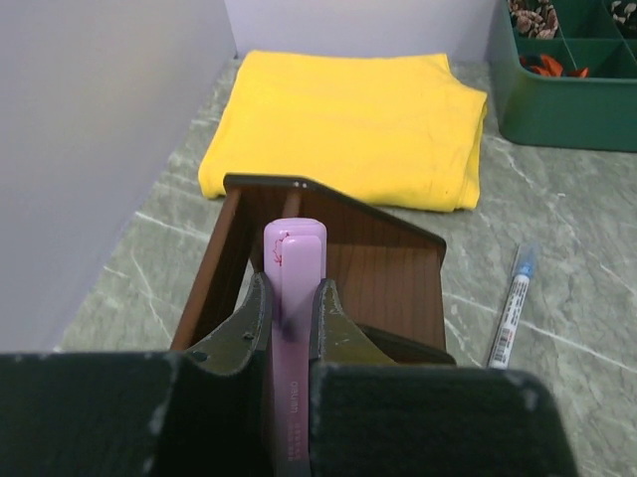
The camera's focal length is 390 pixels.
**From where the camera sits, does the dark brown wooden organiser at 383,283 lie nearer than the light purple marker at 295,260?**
nope

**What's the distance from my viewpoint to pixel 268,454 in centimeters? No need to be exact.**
10

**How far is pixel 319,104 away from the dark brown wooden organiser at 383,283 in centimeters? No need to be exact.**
29

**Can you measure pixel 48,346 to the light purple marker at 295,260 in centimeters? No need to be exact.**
28

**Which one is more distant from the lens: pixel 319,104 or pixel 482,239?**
pixel 319,104

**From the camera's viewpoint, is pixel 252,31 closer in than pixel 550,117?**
nope

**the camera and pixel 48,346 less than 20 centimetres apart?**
nope

